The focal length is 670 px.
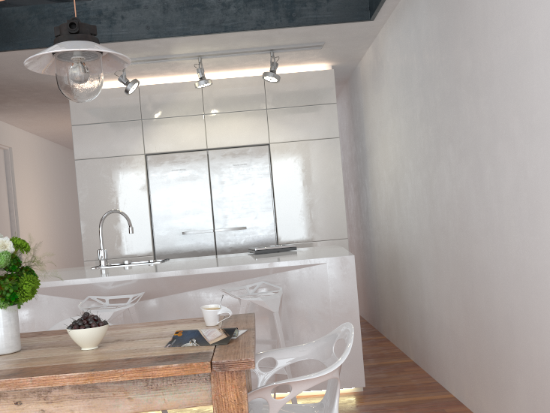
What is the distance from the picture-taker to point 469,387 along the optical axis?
3.62 meters

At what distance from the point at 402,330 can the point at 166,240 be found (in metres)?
2.22

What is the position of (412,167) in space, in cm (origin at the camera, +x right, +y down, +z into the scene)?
(92, -26, 451)

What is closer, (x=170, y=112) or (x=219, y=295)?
(x=219, y=295)

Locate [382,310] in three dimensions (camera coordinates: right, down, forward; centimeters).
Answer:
(97, 94, 603)

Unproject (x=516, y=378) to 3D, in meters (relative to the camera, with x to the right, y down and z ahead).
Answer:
(1.06, 0.76, 2.93)

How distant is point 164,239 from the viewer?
236 inches

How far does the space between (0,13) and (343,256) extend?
9.81ft

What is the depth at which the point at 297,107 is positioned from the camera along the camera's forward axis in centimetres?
604

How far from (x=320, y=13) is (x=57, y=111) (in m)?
3.58

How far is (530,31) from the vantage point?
2544 mm

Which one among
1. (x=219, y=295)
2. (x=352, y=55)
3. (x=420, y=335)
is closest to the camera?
(x=219, y=295)

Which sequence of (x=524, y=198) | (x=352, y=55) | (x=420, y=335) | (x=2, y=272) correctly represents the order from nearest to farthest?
(x=2, y=272), (x=524, y=198), (x=420, y=335), (x=352, y=55)

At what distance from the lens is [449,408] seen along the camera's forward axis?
368 cm

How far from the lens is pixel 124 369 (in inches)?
74.4

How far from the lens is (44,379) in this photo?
1.88 m

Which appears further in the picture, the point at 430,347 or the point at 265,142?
the point at 265,142

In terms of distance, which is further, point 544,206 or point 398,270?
point 398,270

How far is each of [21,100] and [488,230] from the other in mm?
4973

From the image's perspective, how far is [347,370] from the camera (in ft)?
13.4

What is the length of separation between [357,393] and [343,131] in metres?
3.98

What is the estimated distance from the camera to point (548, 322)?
2563 mm

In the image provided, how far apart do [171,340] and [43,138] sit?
740cm
